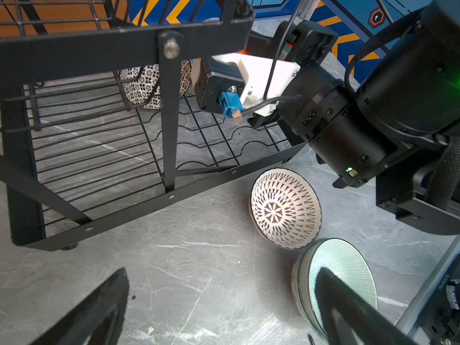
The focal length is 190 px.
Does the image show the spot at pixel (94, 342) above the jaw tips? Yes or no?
No.

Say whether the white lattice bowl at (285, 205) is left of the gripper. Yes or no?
No.

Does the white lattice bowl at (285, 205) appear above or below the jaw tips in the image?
Above.

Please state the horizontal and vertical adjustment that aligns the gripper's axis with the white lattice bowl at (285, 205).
Right by 11.0 cm and down by 11.5 cm.

